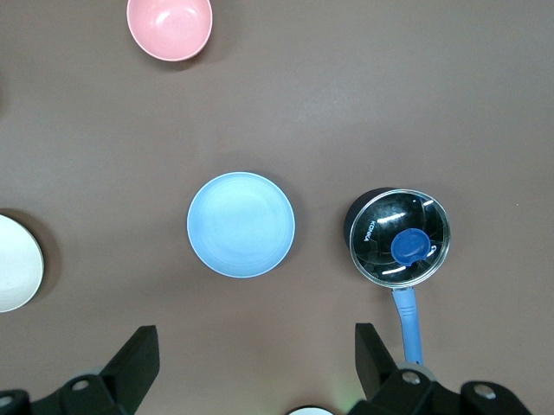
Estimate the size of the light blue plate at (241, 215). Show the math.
Physical size ≈ 20.0 cm
Edges: (187, 225), (294, 225)
Apparent size = 294 - 187 = 107 px
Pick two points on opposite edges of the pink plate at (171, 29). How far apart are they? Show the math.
Physical size ≈ 13.1 cm
Edges: (130, 30), (210, 30)
Apparent size = 210 - 130 = 80 px
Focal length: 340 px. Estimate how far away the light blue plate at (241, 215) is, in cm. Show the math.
Distance = focal length · physical size / apparent size = 340 · 20.0 / 107 = 63.6 cm
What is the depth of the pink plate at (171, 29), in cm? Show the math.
Distance = focal length · physical size / apparent size = 340 · 13.1 / 80 = 55.7 cm
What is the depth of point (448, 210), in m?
0.64
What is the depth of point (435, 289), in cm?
66.8
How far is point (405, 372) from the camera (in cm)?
10.7
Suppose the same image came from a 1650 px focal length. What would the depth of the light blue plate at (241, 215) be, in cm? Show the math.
Distance = focal length · physical size / apparent size = 1650 · 20.0 / 107 = 308.4 cm
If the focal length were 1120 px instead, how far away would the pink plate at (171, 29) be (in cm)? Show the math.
Distance = focal length · physical size / apparent size = 1120 · 13.1 / 80 = 183.4 cm
